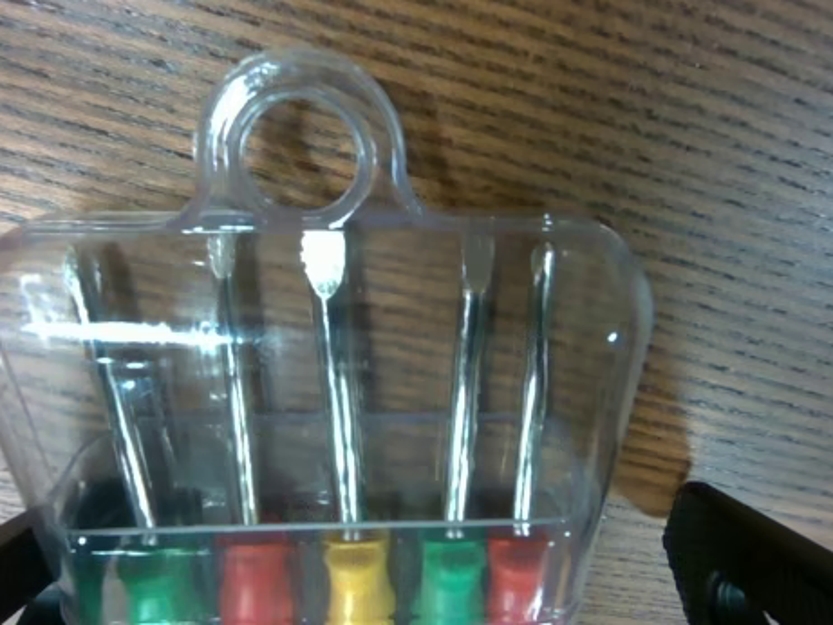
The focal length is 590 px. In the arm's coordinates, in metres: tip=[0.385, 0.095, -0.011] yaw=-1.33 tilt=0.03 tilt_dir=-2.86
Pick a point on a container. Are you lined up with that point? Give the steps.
Container: at (308, 392)
Going straight down, the gripper lands at: (392, 509)
Gap right in the image ≈ -0.013 m
Gap up in the image ≈ 0.024 m
Image right, in the arm's axes = (cos(yaw), sin(yaw)) = (cos(-1.33), sin(-1.33)) = (0.238, -0.971)
Image up, in the arm's axes = (-sin(yaw), cos(yaw)) = (0.971, 0.238)
Move = gap right × image right + gap up × image up = -0.013 × (0.238, -0.971) + 0.024 × (0.971, 0.238) = (0.020, 0.018) m
Target = tip + move = (0.385, 0.095) + (0.020, 0.018) = (0.405, 0.113) m
Distance to move = √(0.020² + 0.018²) = 0.027 m
Lined up (within 0.02 m)? 0.027 ≥ 0.02, so no
